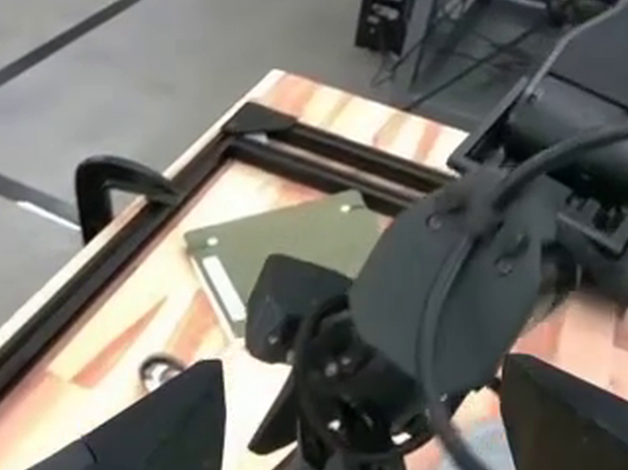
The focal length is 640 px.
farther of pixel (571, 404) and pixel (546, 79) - Pixel (546, 79)
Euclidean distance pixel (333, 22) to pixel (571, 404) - 296 centimeters
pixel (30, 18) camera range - 257 centimeters
